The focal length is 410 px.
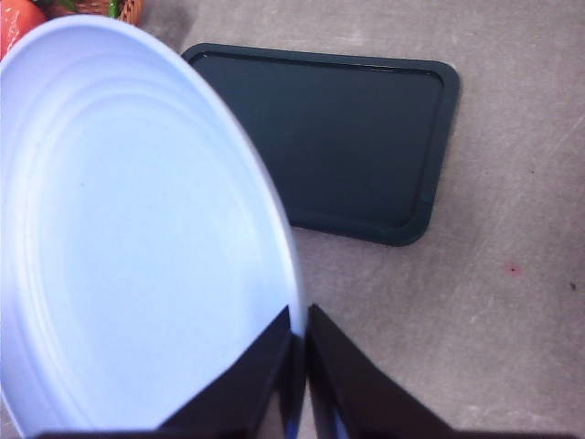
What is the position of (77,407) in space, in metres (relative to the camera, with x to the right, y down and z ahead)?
(-0.108, 0.092, 0.201)

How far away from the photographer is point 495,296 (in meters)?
0.28

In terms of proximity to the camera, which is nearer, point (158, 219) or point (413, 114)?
point (158, 219)

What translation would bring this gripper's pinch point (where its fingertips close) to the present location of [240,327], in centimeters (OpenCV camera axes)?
(-2.3, 1.1, 3.0)

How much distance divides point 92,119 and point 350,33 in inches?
11.14

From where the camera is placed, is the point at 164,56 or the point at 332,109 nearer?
the point at 164,56

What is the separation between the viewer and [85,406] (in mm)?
200

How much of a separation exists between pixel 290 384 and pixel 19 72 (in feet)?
0.58

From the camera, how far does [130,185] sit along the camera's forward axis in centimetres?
18.2

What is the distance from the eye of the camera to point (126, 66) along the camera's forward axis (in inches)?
6.39

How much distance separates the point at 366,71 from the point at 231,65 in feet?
0.44

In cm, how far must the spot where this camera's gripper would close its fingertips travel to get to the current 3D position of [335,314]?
18.6

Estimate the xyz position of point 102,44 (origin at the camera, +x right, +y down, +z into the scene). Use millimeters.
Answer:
(-75, -67, 159)

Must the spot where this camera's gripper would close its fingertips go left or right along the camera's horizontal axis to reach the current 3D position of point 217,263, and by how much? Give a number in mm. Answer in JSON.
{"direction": "left", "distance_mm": 33}

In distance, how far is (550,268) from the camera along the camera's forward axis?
0.28 metres

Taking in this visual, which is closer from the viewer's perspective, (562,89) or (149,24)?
(562,89)

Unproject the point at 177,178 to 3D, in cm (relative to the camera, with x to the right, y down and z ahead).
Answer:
(-5.0, -1.6, 16.8)

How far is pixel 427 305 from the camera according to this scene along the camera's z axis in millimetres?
291

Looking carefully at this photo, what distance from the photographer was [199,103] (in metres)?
0.15

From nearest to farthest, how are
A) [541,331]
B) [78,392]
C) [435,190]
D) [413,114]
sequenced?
[78,392] → [541,331] → [435,190] → [413,114]

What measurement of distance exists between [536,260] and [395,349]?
115 mm

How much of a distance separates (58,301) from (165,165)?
0.339 ft

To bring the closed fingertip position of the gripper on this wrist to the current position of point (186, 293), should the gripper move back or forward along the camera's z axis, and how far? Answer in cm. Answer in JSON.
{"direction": "forward", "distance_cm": 4.8}

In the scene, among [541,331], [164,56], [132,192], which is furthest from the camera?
[541,331]

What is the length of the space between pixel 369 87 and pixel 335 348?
1.024ft

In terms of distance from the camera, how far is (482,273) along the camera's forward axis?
0.29 m

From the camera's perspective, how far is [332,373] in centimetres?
8.1
